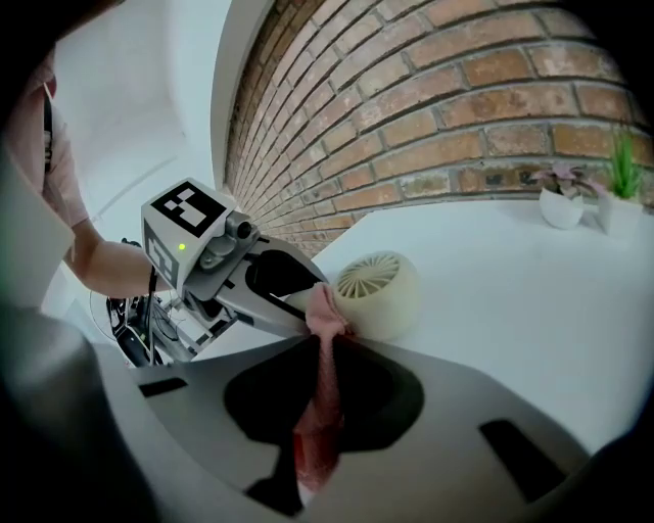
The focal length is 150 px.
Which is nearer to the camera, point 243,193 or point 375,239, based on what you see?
point 375,239

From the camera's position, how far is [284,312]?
0.421 ft

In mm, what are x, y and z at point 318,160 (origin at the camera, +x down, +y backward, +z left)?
(-303, -430, 28)

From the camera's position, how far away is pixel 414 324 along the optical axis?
4.27 inches

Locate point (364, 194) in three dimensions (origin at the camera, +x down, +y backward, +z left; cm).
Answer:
(-17.4, -39.4, -10.1)

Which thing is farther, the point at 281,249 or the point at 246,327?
the point at 246,327

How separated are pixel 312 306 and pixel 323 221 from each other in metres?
0.522

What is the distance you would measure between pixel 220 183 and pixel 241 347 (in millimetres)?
1781

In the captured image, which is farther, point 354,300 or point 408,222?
point 408,222

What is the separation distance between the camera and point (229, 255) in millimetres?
132

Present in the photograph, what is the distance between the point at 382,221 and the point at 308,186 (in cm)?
34.7

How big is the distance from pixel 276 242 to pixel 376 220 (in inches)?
9.65

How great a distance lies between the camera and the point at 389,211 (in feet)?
1.134

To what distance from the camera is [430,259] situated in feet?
0.520

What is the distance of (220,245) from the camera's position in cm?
12.3

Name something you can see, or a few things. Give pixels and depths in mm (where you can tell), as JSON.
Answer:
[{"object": "soft pink cloth", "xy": [325, 307], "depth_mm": 116}, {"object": "fan", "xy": [378, 293]}]

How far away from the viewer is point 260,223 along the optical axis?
4.367 feet

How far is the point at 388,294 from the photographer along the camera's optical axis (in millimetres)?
110
